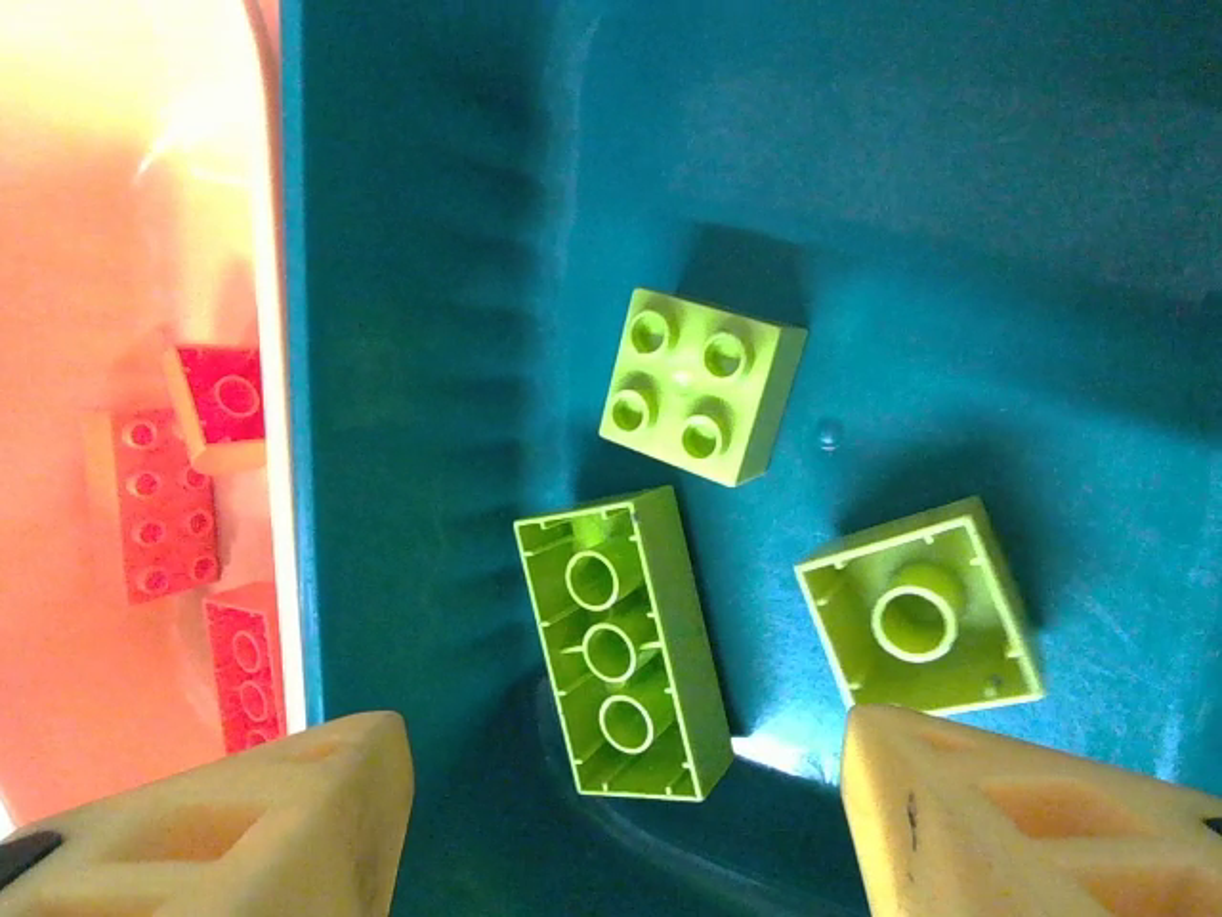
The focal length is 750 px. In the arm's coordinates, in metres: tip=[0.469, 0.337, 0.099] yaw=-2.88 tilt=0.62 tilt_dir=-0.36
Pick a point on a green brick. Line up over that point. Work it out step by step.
Green brick: at (608, 568)
Going straight down, the gripper lands at: (801, 593)
Error right in the image ≈ -0.038 m
Error up in the image ≈ 0.005 m
Image right, in the arm's axes = (cos(yaw), sin(yaw)) = (cos(-2.88), sin(-2.88)) = (-0.966, -0.259)
Image up, in the arm's axes = (-sin(yaw), cos(yaw)) = (0.259, -0.966)
Move = error right × image right + error up × image up = -0.038 × (-0.966, -0.259) + 0.005 × (0.259, -0.966) = (0.038, 0.005) m
Goal = tip + move = (0.469, 0.337) + (0.038, 0.005) = (0.507, 0.342) m
Length of the move = √(0.038² + 0.005²) = 0.038 m
Lined up before the move (within 0.02 m)? 0.038 ≥ 0.02, so no
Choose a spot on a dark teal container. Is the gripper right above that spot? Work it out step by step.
Dark teal container: at (965, 190)
Going straight down, the gripper lands at: (801, 593)
Error right in the image ≈ 0.031 m
Error up in the image ≈ 0.079 m
Image right, in the arm's axes = (cos(yaw), sin(yaw)) = (cos(-2.88), sin(-2.88)) = (-0.966, -0.259)
Image up, in the arm's axes = (-sin(yaw), cos(yaw)) = (0.259, -0.966)
Move = error right × image right + error up × image up = 0.031 × (-0.966, -0.259) + 0.079 × (0.259, -0.966) = (-0.009, -0.084) m
Goal = tip + move = (0.469, 0.337) + (-0.009, -0.084) = (0.460, 0.253) m
Length of the move = √((-0.009)² + (-0.084)²) = 0.084 m
Lined up (within 0.02 m)? 0.084 ≥ 0.02, so no
